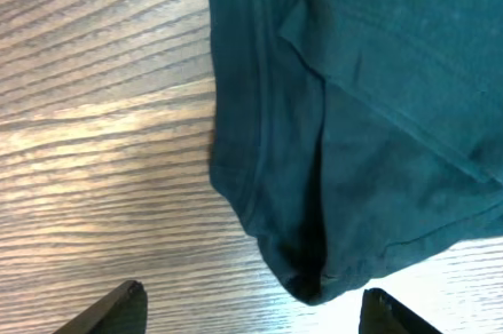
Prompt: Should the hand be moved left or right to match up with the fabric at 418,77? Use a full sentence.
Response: With respect to the fingers, the fabric at 418,77 is located on the right.

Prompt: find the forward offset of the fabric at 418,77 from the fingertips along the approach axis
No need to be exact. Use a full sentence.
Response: The forward offset of the fabric at 418,77 from the gripper's fingertips along the approach axis is 82 millimeters.

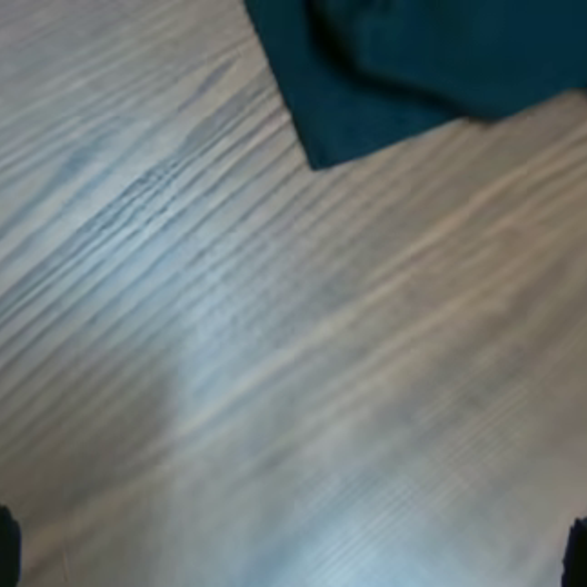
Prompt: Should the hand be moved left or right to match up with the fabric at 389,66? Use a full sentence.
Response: With respect to the fingers, the fabric is located on the right.

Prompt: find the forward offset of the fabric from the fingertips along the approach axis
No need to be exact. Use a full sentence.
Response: The forward offset of the fabric from the gripper's fingertips along the approach axis is 239 millimeters.

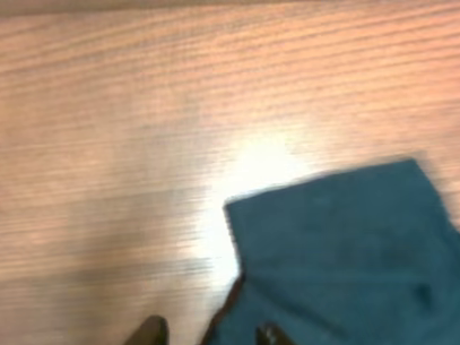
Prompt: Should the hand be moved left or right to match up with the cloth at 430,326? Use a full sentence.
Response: With respect to the fingers, the cloth at 430,326 is located on the right.

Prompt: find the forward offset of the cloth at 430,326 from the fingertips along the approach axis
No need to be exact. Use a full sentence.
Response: The forward offset of the cloth at 430,326 from the gripper's fingertips along the approach axis is 101 millimeters.

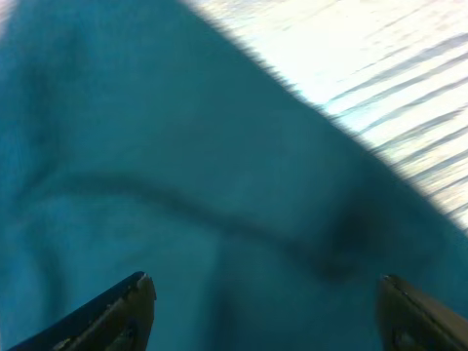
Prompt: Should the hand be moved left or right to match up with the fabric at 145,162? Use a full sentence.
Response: With respect to the fingers, the fabric is located on the left.

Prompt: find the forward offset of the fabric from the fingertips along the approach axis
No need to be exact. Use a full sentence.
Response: The forward offset of the fabric from the gripper's fingertips along the approach axis is 84 millimeters.

